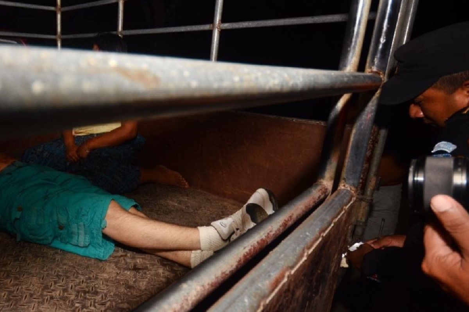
<question>Guess how far the white sneaker located at (246, 215) is from the lens.
a. 119.1 centimeters
b. 56.2 centimeters</question>
<answer>a. 119.1 centimeters</answer>
